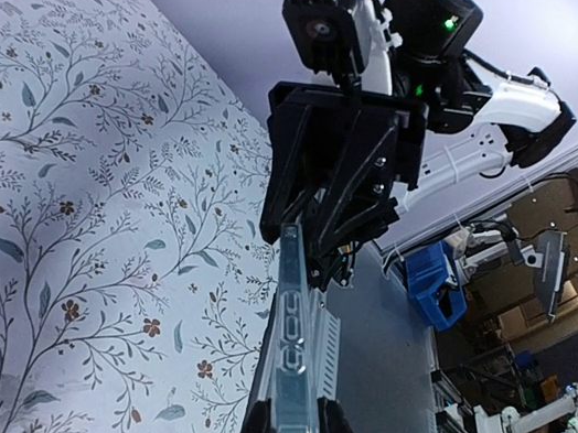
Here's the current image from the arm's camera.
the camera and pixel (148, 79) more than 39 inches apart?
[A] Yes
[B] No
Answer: B
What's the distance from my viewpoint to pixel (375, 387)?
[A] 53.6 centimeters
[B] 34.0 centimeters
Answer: A
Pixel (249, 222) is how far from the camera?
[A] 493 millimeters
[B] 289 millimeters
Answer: A
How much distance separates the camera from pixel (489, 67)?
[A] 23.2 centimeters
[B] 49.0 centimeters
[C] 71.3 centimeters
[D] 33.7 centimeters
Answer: D
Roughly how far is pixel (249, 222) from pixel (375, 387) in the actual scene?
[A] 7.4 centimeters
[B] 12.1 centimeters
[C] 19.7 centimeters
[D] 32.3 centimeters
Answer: D
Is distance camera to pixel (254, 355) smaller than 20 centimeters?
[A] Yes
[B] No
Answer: B
